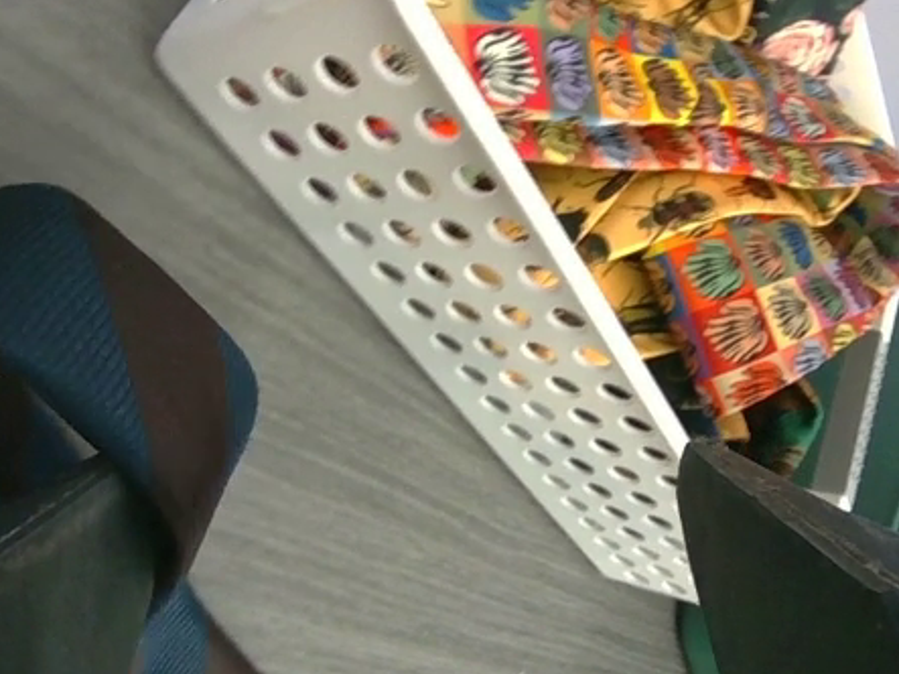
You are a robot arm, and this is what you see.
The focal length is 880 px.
**To slide the white basket located at (272, 45) away from the centre of the photo, which side of it should I push, right or left?**
right

**After flipping this image so top swaps with bottom, is the fabric located at (45, 329) on the right or left?**
left

**Which way should the camera turn, right or left, for the fabric located at (45, 329) to still be visible after whatever is at the centre of the current view has left the frame?**
left

